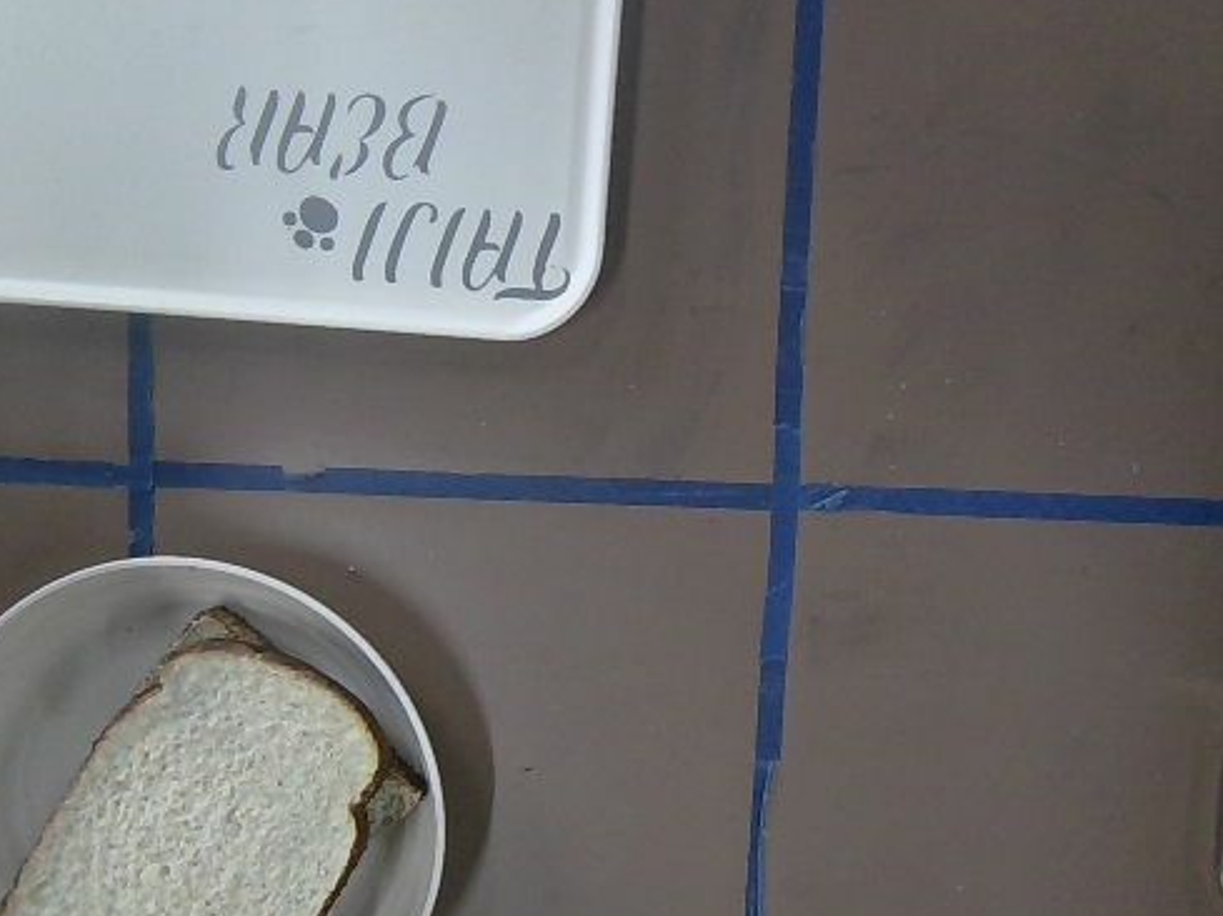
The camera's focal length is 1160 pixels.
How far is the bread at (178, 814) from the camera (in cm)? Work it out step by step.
Actual size ≈ 10.8 cm
Edge pixels: (87, 761), (331, 903)
Apparent size = sqrt((331 - 87)^2 + (903 - 761)^2) = 282 px
Depth = focal length * actual size / apparent size = 1160 * 10.8 / 282 = 44.4 cm
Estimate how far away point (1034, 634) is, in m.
0.446
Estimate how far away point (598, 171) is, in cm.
43.3
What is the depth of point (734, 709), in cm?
45.4
